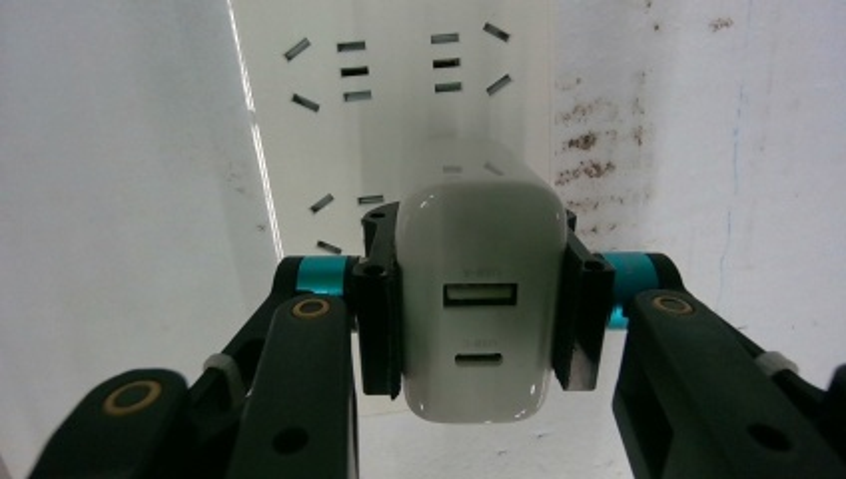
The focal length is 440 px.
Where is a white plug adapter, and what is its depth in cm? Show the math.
Pixel: (483, 216)
Edge pixels: (404, 281), (557, 281)
Size in pixels = 557 - 404 = 153 px
Actual size ~ 3.0 cm
Distance = focal length * actual size / size in pixels = 440 * 3.0 / 153 = 8.6 cm
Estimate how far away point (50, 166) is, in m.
0.14
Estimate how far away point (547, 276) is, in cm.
8.5
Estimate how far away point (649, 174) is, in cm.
16.3
